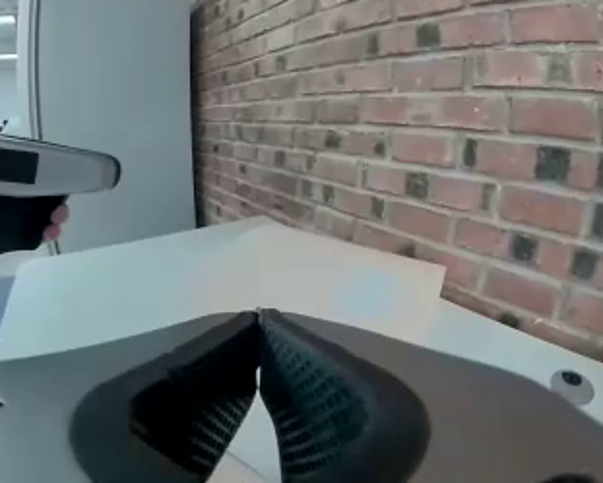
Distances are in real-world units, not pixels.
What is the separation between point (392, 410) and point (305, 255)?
41.6cm

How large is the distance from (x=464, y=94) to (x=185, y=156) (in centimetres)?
93.7

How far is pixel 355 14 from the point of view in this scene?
438 millimetres

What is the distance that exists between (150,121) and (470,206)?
956 mm

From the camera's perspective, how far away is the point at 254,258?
1.509ft

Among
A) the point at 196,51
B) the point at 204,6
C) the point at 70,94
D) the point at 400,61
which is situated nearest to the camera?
the point at 400,61

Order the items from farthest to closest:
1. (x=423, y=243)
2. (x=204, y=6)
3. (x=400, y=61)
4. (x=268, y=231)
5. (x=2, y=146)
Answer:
(x=204, y=6) > (x=268, y=231) > (x=423, y=243) > (x=400, y=61) > (x=2, y=146)

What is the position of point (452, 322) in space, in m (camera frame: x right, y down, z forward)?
(0.229, 0.130, 0.442)

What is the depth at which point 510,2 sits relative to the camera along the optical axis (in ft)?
0.890

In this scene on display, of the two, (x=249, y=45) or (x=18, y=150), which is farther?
(x=249, y=45)

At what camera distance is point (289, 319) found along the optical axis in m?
0.107

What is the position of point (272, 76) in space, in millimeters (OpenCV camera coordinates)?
(-67, -414, 659)

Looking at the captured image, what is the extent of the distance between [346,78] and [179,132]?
2.300ft

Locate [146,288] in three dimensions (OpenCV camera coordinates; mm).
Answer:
(-259, 89, 468)

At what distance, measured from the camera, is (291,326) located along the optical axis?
0.332ft

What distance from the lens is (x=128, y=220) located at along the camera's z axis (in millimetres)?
953

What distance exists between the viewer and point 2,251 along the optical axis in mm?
164

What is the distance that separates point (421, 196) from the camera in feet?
1.568

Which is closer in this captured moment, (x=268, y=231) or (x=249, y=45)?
(x=268, y=231)

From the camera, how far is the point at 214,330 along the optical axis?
0.096 m

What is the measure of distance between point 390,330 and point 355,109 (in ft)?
1.288

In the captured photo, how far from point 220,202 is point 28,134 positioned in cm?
68.9

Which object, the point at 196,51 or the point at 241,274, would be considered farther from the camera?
the point at 196,51
